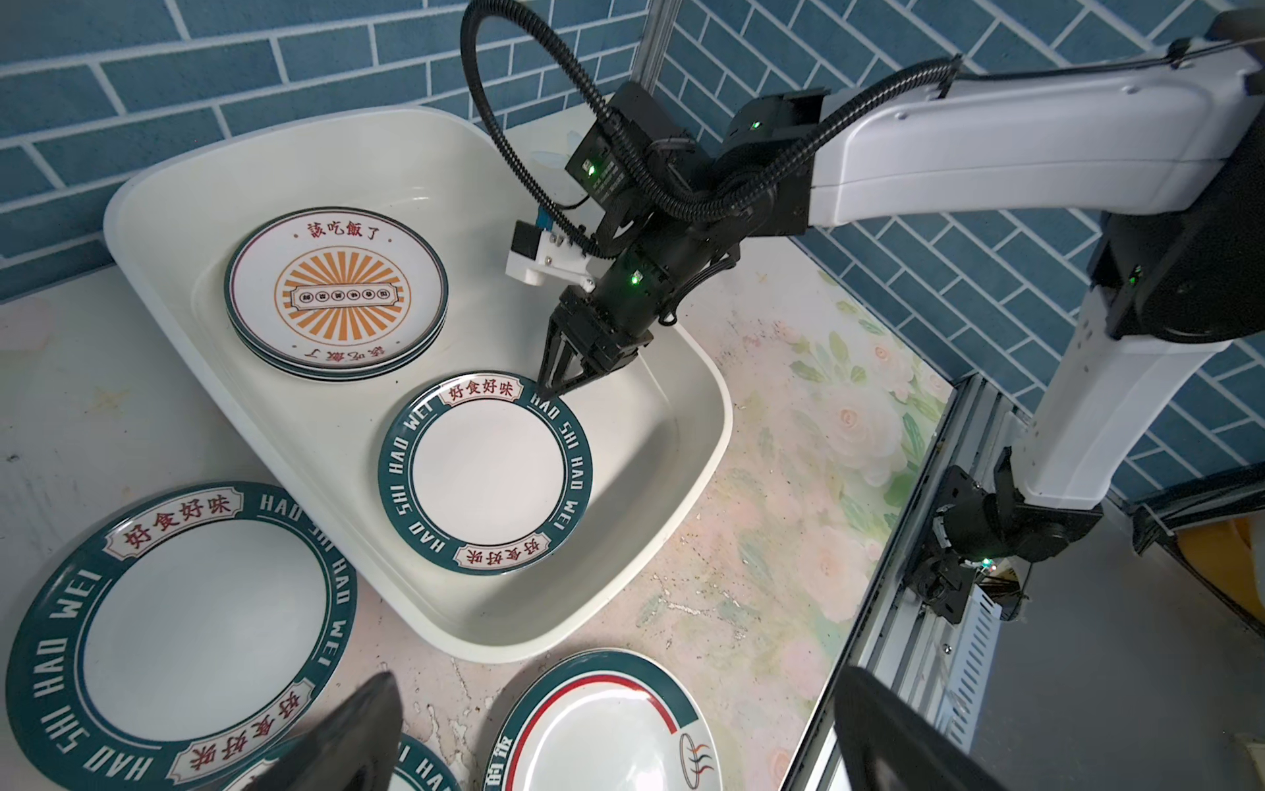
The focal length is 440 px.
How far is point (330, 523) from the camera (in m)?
0.28
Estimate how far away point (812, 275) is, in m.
0.70
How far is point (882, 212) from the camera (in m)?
0.27
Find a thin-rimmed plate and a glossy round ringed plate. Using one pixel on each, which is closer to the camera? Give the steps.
Thin-rimmed plate: at (603, 726), depth ≈ 35.3 cm
Glossy round ringed plate: at (485, 459), depth ≈ 40.4 cm
Depths: 35.3 < 40.4
Closer: thin-rimmed plate
